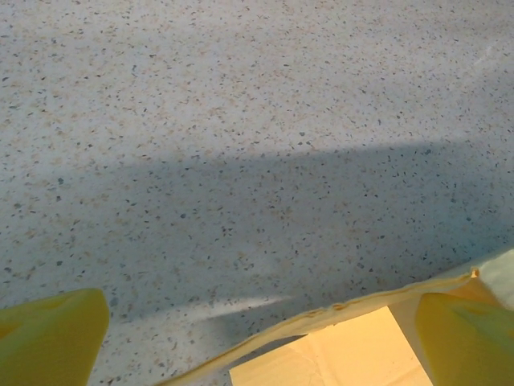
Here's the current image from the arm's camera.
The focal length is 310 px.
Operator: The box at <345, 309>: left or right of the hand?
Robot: That's right.
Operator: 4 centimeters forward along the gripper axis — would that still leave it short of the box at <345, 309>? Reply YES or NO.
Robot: YES
